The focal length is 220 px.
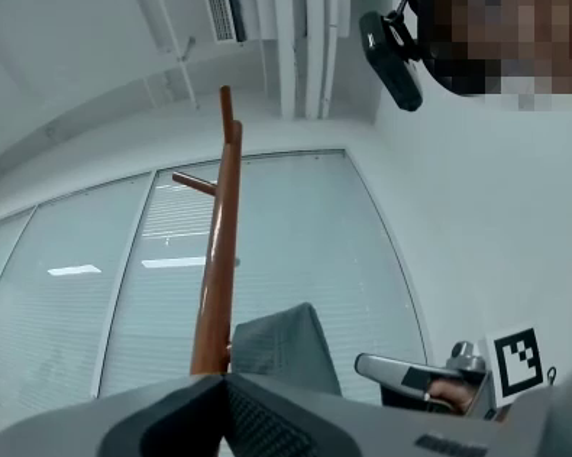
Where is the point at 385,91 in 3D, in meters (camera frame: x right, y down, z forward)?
(0.583, -0.760, 1.174)

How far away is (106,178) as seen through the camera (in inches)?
40.03

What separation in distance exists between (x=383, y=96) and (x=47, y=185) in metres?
2.338

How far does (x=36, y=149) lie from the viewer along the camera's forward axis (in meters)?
1.323

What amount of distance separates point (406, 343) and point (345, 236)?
0.417 m

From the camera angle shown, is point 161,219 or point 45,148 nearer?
point 161,219

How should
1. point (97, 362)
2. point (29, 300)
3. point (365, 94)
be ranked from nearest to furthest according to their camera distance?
point (97, 362)
point (29, 300)
point (365, 94)

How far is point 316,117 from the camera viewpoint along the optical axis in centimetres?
135.8

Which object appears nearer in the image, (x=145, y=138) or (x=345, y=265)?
(x=345, y=265)

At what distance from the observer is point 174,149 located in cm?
115.9

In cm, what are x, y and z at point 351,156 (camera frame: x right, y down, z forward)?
(32.9, -35.6, 112.4)

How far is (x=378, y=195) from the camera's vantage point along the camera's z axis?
96.3 cm

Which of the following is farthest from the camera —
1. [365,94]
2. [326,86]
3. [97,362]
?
[365,94]

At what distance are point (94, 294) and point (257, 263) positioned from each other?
66.3cm

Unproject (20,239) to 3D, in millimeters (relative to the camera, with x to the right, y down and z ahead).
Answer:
(-1623, -23, 737)

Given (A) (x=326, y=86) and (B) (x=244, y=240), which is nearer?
(B) (x=244, y=240)

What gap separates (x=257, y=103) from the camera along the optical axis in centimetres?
149.3

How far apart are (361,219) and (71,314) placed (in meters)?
1.235

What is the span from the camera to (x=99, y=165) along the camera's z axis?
111.5 centimetres

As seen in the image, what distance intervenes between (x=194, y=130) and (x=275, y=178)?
69.6 centimetres

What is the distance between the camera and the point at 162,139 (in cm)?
124.1

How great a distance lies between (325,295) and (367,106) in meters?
1.337

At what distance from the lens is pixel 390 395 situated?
18.4cm
